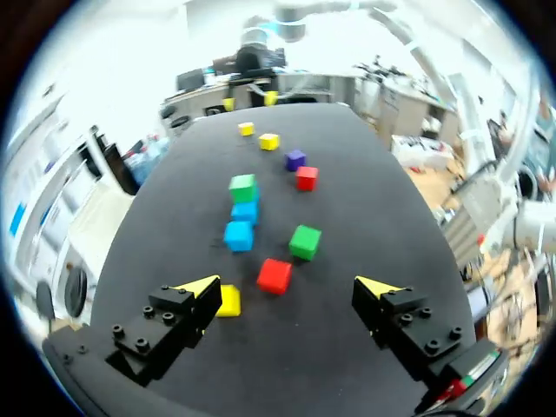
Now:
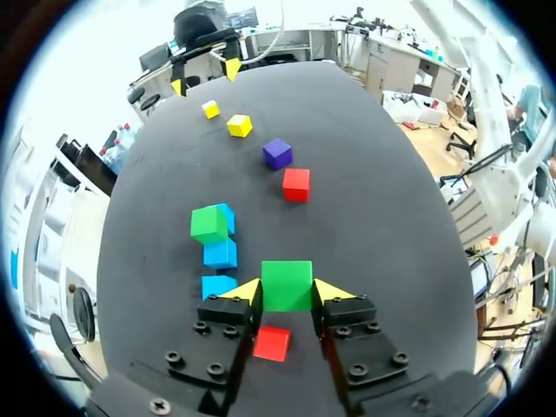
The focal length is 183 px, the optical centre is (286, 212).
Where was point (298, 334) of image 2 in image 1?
[298, 281]
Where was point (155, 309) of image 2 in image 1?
[171, 259]
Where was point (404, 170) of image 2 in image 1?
[392, 180]
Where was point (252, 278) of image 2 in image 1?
[266, 236]
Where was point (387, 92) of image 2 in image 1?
[396, 136]
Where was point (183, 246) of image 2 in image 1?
[212, 213]
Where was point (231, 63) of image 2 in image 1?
[269, 93]
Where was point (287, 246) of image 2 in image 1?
[296, 217]
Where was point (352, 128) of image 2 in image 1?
[353, 151]
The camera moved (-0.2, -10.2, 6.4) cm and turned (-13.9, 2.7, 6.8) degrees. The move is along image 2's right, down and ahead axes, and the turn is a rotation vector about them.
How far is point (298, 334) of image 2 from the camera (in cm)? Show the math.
In image 1: (298, 281)
Lens distortion: too large to triangulate
Depth by eye ≈ 16.7 cm
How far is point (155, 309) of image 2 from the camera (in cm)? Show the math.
In image 1: (171, 259)
Lens distortion: too large to triangulate
Depth by eye ≈ 18.4 cm
